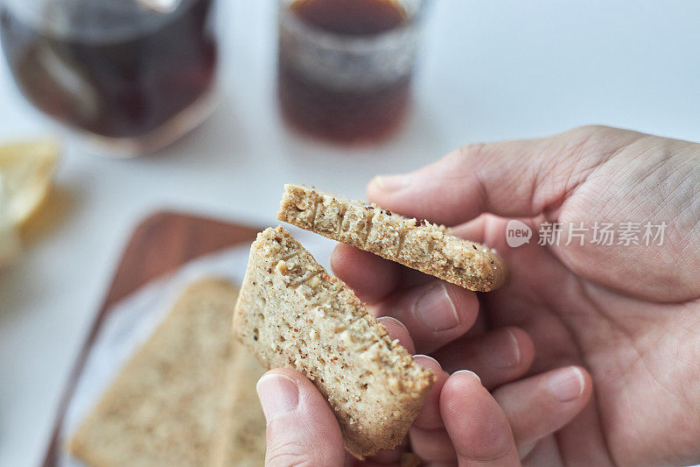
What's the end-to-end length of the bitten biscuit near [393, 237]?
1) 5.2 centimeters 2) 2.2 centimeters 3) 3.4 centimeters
1)
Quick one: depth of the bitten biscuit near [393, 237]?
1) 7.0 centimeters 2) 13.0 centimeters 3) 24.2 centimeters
3)
